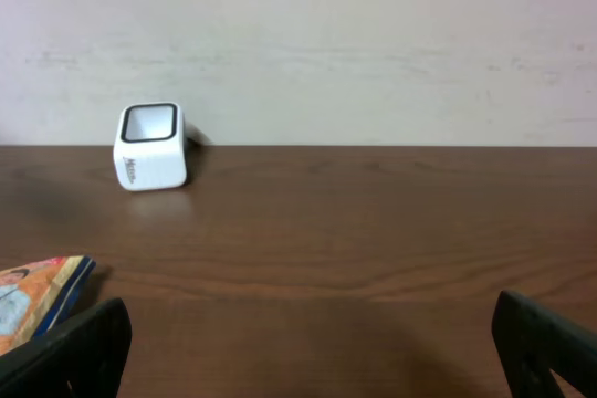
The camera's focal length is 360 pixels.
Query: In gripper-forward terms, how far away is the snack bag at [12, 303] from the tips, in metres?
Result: 0.120 metres more.
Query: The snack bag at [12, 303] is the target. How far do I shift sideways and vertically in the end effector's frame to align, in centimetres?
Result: Shift 20.4 centimetres to the left and 9.8 centimetres down.
